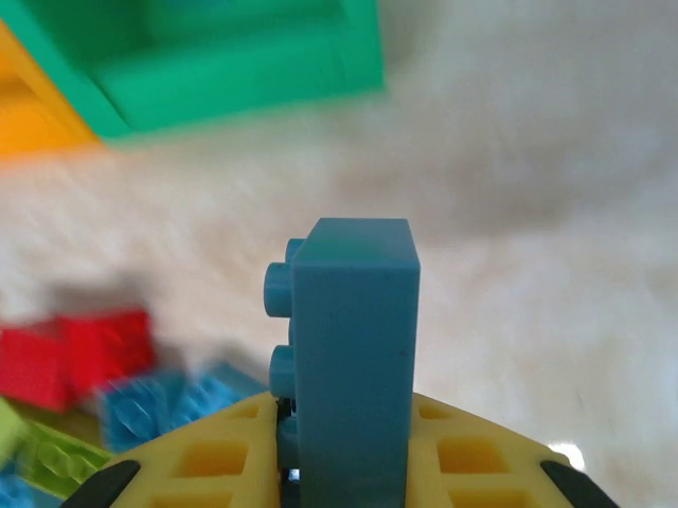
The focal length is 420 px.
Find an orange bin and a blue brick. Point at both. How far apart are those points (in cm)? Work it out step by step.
Orange bin: at (38, 121), depth ≈ 17.0 cm
Blue brick: at (138, 406), depth ≈ 19.1 cm
Offset in the image plane ≈ 12.9 cm
Depth offset = 19.1 − 17.0 = 2.1 cm
Distance = √(offset in the image plane² + depth offset²) = √(12.9² + 2.1²) = 13.1 cm
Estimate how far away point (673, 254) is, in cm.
16.3
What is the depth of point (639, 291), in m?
0.165
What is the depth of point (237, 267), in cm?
19.9
